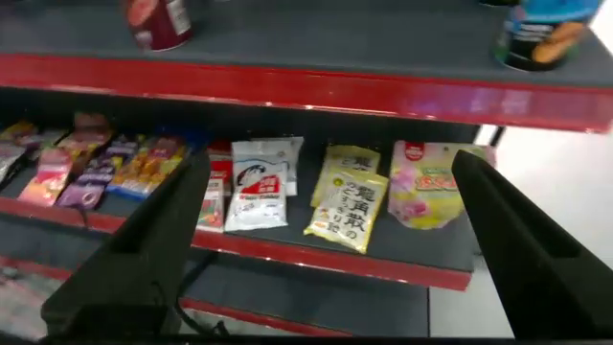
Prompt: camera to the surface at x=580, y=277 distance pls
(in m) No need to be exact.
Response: Around 0.07 metres.

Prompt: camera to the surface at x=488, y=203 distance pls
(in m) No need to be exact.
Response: Around 0.10 metres.

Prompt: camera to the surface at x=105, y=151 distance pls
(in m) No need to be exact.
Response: Around 0.87 metres.

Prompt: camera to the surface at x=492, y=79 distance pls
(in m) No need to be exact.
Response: Around 0.29 metres.

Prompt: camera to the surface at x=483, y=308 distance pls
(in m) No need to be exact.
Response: Around 1.04 metres.

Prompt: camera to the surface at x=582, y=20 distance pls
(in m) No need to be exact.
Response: Around 0.25 metres.

